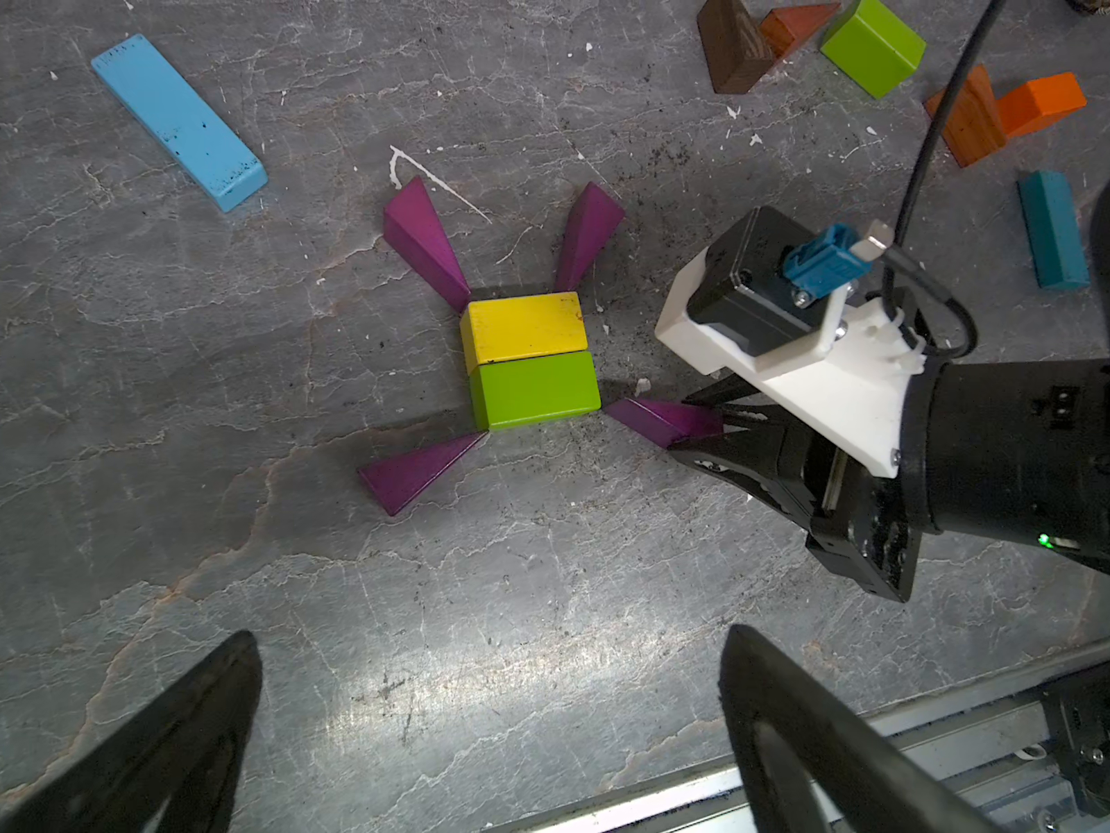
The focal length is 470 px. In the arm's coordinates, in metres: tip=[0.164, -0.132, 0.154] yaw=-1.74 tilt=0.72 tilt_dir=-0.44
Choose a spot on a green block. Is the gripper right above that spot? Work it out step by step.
Green block: at (533, 390)
Spot straight below the gripper: (425, 572)
Offset right in the picture ≈ 0.048 m
Offset up in the picture ≈ 0.082 m
Picture right, in the arm's axes = (cos(yaw), sin(yaw)) = (cos(-1.74), sin(-1.74)) = (-0.168, -0.986)
Picture up, in the arm's axes = (-sin(yaw), cos(yaw)) = (0.986, -0.168)
Move = offset right × picture right + offset up × picture up = 0.048 × (-0.168, -0.986) + 0.082 × (0.986, -0.168) = (0.073, -0.061) m
Target = tip + move = (0.164, -0.132) + (0.073, -0.061) = (0.237, -0.193) m
Length of the move = √(0.073² + (-0.061)²) = 0.095 m
Lined up (within 0.02 m)? 0.095 ≥ 0.02, so no
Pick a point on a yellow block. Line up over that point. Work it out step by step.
Yellow block: at (523, 328)
Spot straight below the gripper: (425, 572)
Offset right in the picture ≈ 0.043 m
Offset up in the picture ≈ 0.112 m
Picture right, in the arm's axes = (cos(yaw), sin(yaw)) = (cos(-1.74), sin(-1.74)) = (-0.168, -0.986)
Picture up, in the arm's axes = (-sin(yaw), cos(yaw)) = (0.986, -0.168)
Move = offset right × picture right + offset up × picture up = 0.043 × (-0.168, -0.986) + 0.112 × (0.986, -0.168) = (0.103, -0.061) m
Target = tip + move = (0.164, -0.132) + (0.103, -0.061) = (0.267, -0.193) m
Length of the move = √(0.103² + (-0.061)²) = 0.120 m
Lined up already (within 0.02 m)? 0.120 ≥ 0.02, so no
